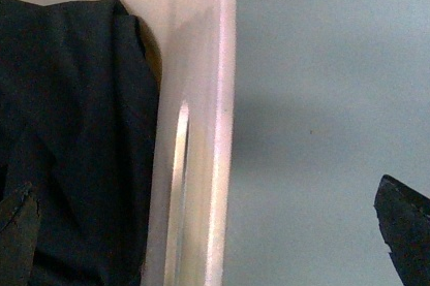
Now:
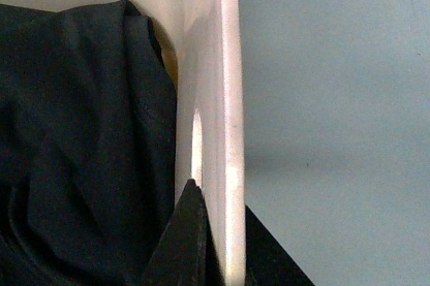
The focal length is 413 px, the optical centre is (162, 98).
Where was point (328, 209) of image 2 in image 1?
[347, 182]
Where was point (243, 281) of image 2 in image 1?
on the gripper
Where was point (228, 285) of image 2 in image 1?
on the gripper
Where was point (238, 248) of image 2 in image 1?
on the gripper
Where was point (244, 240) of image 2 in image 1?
on the gripper
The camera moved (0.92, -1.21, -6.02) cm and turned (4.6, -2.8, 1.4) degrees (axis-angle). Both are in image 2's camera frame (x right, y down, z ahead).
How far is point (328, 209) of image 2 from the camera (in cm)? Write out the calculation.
Match in image 1: (347, 182)
Lens distortion: small
Without the rotation = (347, 182) rotated by (-4.6, 2.8, -1.4) degrees = (378, 215)
Parallax in x = 378 - 328 = 50 px
Pixels from centre = 378 - 162 = 216 px
Depth = (focal length · move right - pixels from centre · move ahead) / parallax = (413 · 0.92 - 216 · (-6.02)) / 50 = (379.96 - (-1300.32)) / 50 = 1680.28 / 50 = 33.6 cm
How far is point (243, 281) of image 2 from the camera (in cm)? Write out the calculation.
Match in image 1: it moves with the camera, so can't triangulate
Depth ≈ 6.8 cm
